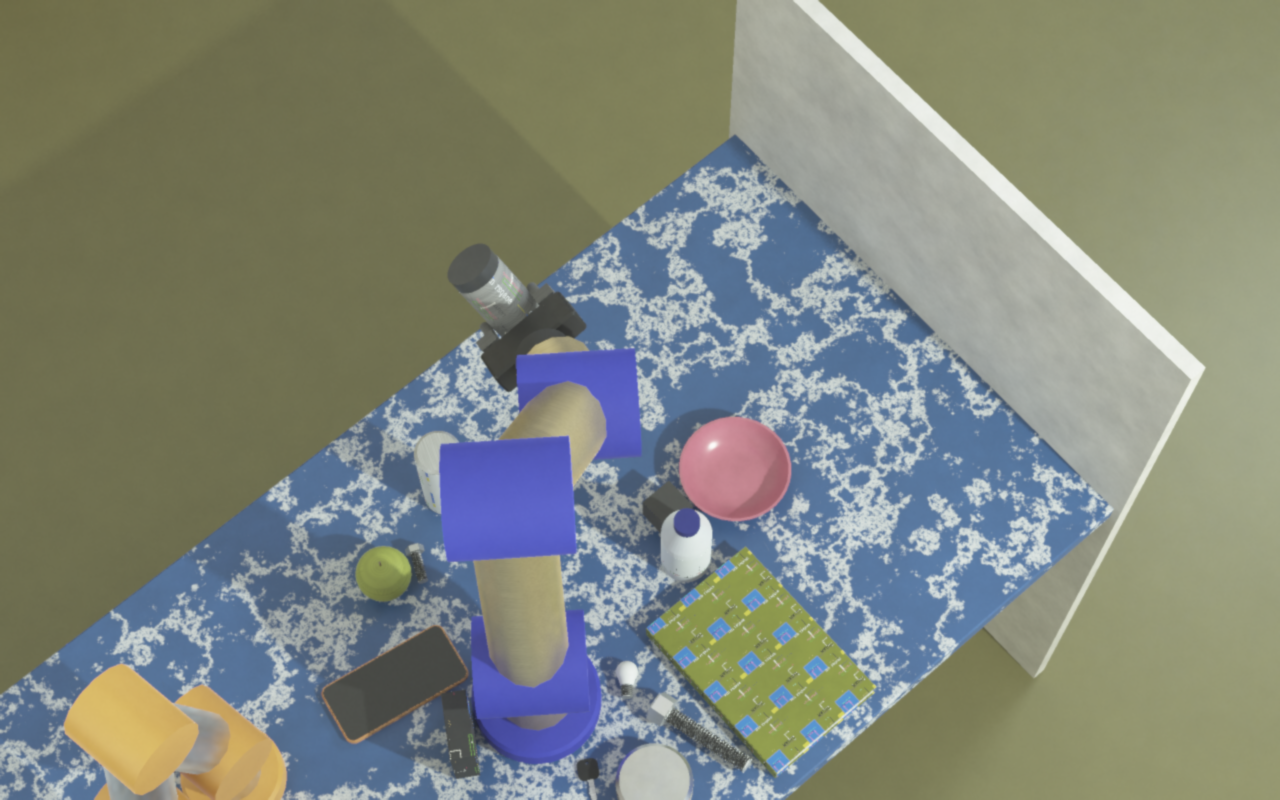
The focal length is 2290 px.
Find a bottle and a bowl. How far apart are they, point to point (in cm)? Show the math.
Bottle: pixel (686, 545), depth: about 253.5 cm
Bowl: pixel (735, 468), depth: about 267.4 cm
Offset in the image plane: about 10.1 cm
Depth offset = 267.4 - 253.5 = 13.9 cm
Distance = sqrt(offset in the image plane^2 + depth offset^2) = sqrt(10.1^2 + 13.9^2) = 17.2 cm
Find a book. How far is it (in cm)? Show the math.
Location: (760, 661)
Edge pixels: (696, 588), (826, 733)
Size in the image = sqrt((826 - 696)^2 + (733 - 588)^2) = 195 px
Real size: about 22.0 cm
Distance = focal length * real size / size in the image = 2290 * 22.0 / 195 = 258.4 cm
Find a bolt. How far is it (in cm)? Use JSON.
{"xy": [417, 561], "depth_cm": 262.0}
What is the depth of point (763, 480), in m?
2.668
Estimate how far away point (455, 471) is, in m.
2.072
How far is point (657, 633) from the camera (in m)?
2.574
